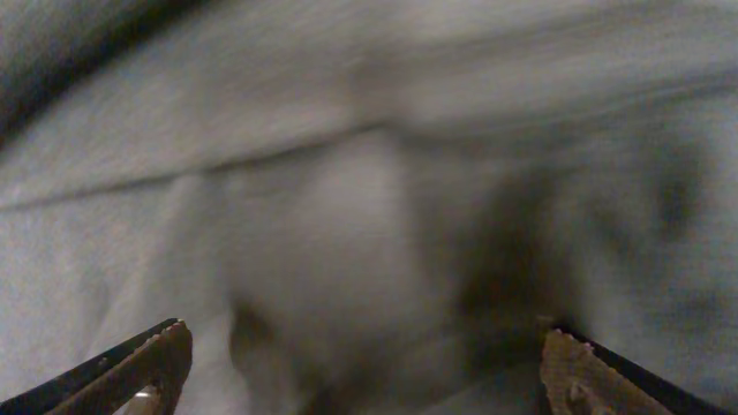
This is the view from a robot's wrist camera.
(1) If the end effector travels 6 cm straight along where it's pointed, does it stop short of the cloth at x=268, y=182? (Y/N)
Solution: N
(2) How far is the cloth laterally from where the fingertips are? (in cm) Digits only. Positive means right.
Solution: -3.1
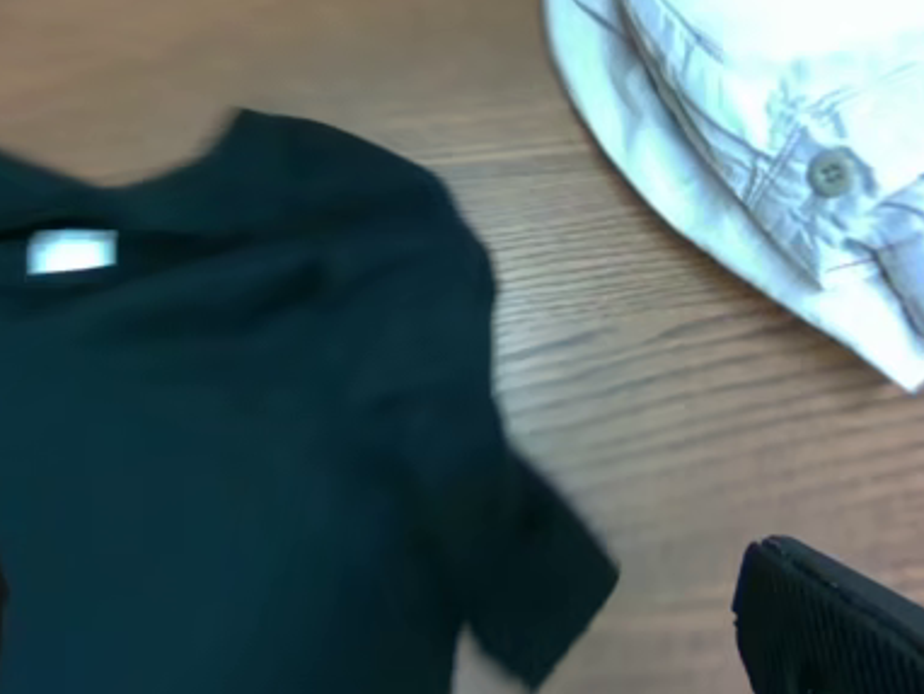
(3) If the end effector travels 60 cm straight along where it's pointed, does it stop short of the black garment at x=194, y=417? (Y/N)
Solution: N
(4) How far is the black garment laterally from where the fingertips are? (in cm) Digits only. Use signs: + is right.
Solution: -8.3
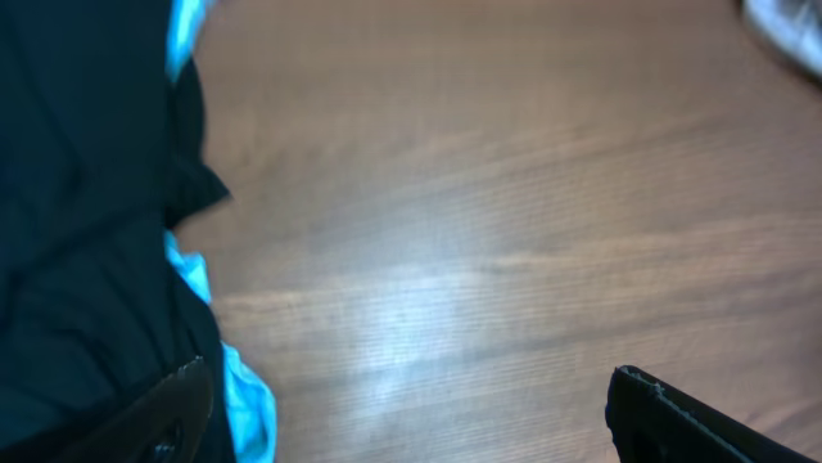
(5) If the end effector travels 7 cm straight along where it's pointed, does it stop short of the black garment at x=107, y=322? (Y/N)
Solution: Y
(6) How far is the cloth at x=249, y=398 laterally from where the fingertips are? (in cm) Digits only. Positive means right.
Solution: -10.9
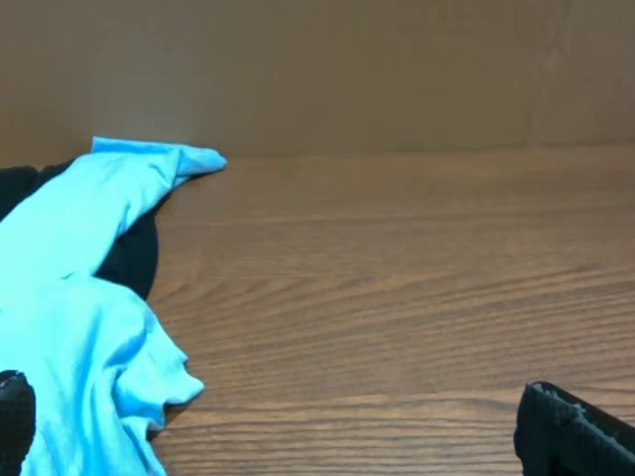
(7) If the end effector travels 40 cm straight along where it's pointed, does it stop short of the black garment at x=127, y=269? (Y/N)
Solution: N
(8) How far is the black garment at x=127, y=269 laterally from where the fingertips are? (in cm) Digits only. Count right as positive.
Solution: -11.9
